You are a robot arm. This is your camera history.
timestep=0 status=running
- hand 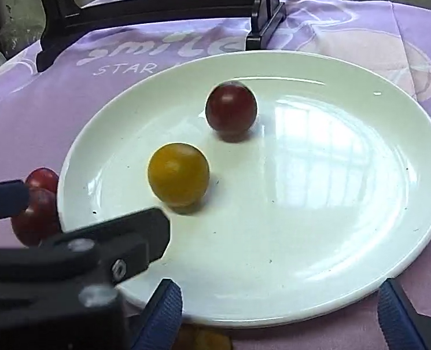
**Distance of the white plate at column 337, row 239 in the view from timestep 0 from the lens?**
Estimated at 18.9 centimeters.

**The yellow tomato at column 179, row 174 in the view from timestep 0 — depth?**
Approximately 20.7 centimeters.

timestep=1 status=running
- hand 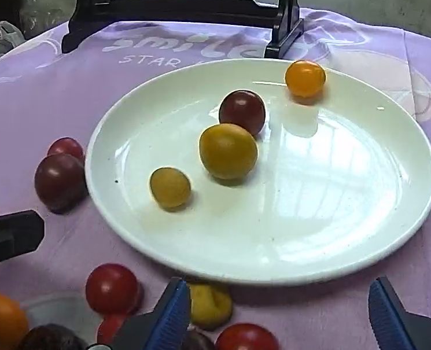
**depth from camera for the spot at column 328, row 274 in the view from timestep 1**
About 16.0 centimeters from the camera.

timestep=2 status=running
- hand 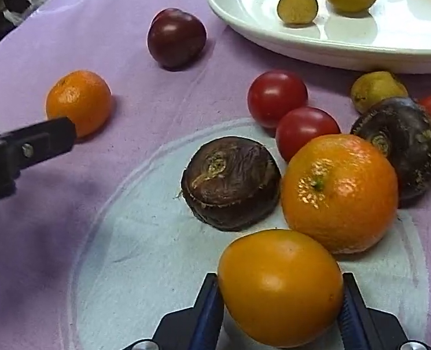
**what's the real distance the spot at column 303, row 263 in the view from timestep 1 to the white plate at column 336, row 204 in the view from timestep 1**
They're about 5.8 centimeters apart.

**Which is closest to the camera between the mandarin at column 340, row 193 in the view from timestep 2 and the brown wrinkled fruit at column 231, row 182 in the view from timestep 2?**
The mandarin is the nearer one.

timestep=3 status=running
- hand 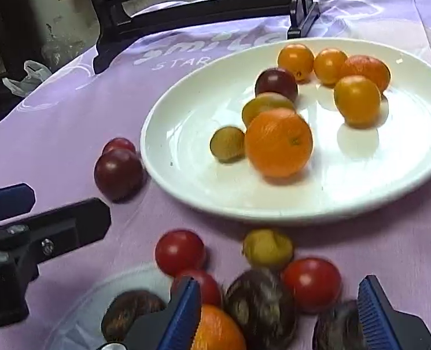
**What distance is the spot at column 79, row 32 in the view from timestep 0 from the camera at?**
Approximately 52.0 centimeters.

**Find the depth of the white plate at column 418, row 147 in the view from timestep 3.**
It's roughly 22.6 centimeters from the lens.

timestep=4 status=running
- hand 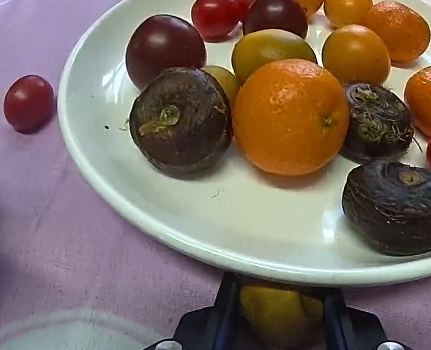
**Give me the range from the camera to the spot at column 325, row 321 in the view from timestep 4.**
9.6 centimeters.

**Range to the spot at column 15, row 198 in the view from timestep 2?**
Looks like 21.3 centimeters.

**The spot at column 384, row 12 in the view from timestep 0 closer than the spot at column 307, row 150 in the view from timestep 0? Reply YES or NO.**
NO

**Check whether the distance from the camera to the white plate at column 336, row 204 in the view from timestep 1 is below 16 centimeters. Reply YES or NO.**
NO

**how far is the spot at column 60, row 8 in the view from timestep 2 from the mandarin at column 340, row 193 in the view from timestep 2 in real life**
I get 49.6 centimeters.

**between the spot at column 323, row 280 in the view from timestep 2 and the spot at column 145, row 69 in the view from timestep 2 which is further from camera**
The spot at column 145, row 69 in the view from timestep 2.

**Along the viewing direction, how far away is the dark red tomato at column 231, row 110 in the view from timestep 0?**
Approximately 24.6 centimeters.

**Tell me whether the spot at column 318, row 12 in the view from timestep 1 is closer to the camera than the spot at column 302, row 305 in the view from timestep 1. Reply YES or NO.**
NO

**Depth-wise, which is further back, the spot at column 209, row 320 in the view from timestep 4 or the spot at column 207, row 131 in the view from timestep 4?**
Farther: the spot at column 207, row 131 in the view from timestep 4

